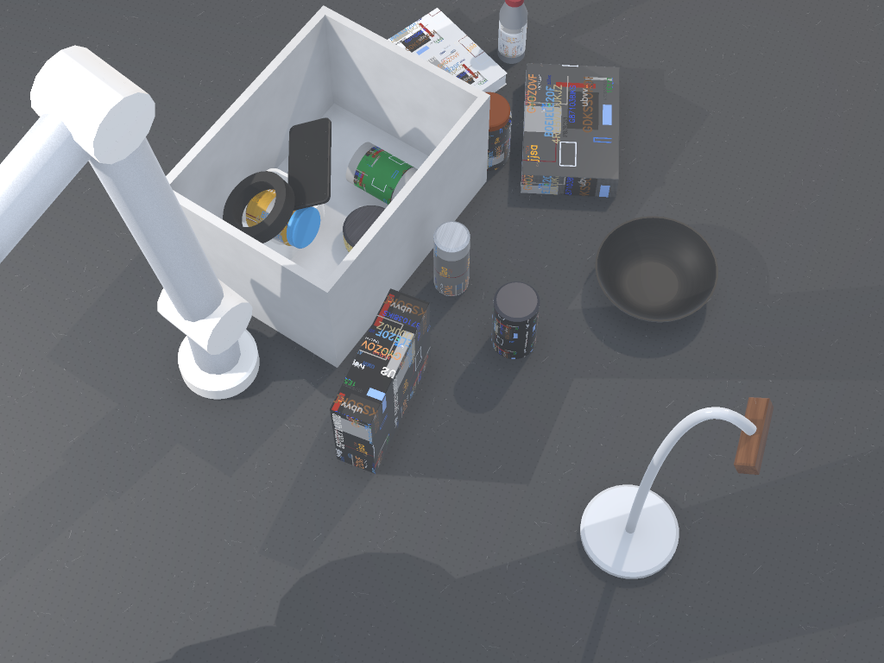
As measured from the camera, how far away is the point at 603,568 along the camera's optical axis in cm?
210.9

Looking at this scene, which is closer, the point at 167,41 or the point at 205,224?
the point at 205,224

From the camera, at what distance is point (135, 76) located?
99.57 inches

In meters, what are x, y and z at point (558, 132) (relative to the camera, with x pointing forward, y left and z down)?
(2.412, -0.183, -0.311)

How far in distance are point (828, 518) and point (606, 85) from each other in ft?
2.525

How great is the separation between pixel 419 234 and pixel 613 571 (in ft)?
1.867

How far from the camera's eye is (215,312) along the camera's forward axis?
207.3 centimetres

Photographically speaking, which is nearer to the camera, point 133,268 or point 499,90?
point 133,268

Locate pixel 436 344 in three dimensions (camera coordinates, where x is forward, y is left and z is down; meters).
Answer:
(2.289, 0.008, 0.020)

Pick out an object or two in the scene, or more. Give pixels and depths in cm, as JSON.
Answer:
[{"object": "phone", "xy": [310, 162], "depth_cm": 226.3}]

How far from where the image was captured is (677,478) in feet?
7.169

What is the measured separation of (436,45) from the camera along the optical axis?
8.279 feet

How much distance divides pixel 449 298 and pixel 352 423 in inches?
13.38

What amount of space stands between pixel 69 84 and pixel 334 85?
0.893 m

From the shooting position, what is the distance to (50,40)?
2565 mm

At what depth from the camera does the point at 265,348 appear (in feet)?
7.500

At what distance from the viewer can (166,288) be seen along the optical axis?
6.566ft
